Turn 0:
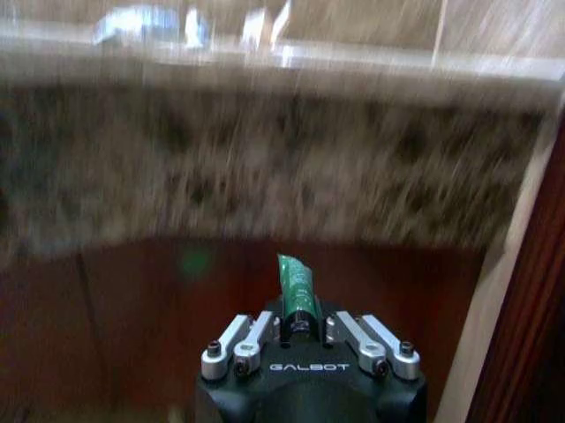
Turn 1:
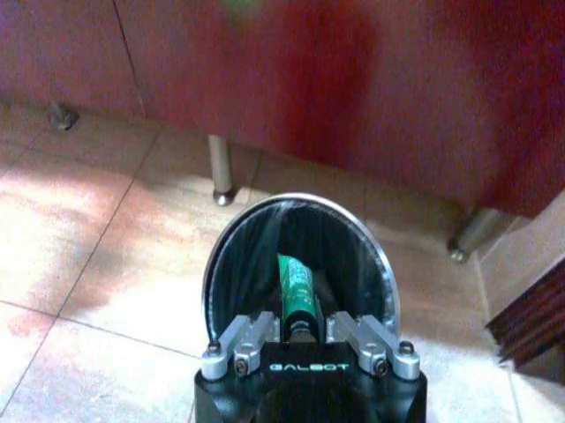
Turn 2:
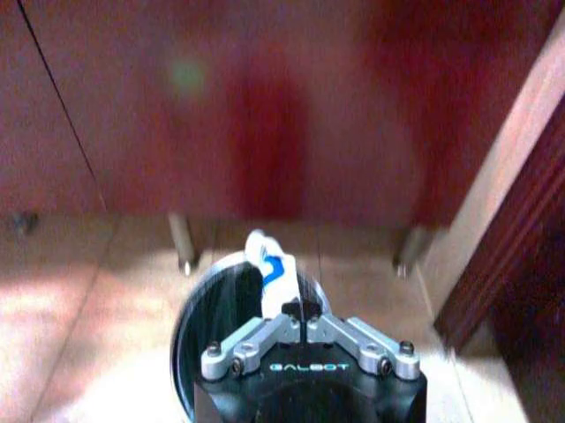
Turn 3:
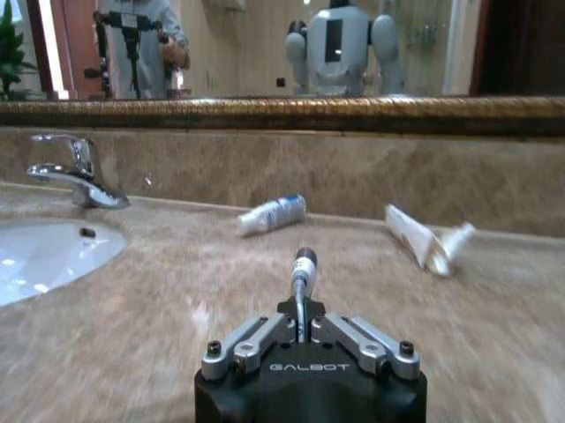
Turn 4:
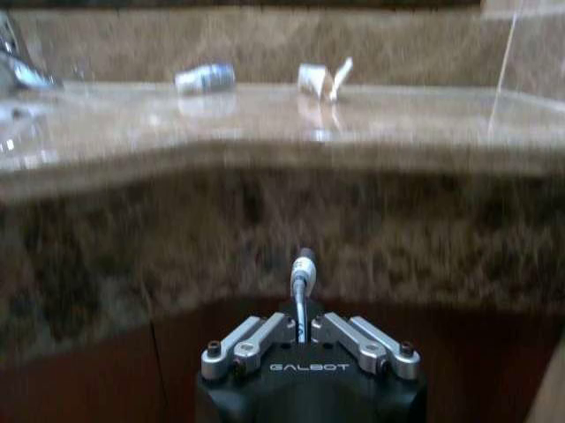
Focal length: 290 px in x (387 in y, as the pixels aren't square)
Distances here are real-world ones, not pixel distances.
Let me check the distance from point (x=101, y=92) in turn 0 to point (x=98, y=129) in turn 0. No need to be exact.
Roughly 4cm.
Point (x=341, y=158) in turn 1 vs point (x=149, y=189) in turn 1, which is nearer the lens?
Point (x=341, y=158) in turn 1 is nearer the lens.
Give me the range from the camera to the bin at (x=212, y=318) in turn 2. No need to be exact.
50cm from the camera.
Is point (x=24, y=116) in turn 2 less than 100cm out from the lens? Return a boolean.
true
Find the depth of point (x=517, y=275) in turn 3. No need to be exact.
Its depth is about 39cm.
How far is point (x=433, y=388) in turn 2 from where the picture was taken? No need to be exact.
Approximately 66cm.
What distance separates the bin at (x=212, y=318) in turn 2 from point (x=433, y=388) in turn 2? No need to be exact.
About 52cm.
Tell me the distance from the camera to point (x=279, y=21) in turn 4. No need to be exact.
It's roughly 59cm from the lens.
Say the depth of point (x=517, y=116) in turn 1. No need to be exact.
Somewhere near 45cm.
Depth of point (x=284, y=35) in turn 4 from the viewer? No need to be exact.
It's roughly 60cm from the lens.
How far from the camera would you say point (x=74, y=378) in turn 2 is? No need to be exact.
Point (x=74, y=378) in turn 2 sits about 64cm away.
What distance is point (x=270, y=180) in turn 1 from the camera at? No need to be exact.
I'd say 80cm.
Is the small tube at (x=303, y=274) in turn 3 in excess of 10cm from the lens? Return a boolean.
true
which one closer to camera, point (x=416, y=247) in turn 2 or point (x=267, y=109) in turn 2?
Point (x=267, y=109) in turn 2, by the look of it.
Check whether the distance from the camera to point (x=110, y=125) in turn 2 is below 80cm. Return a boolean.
true
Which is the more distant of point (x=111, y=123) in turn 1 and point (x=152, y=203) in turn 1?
My answer is point (x=111, y=123) in turn 1.
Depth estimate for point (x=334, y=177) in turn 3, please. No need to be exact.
Depth: 58cm.
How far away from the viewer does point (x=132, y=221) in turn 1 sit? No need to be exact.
71cm from the camera.
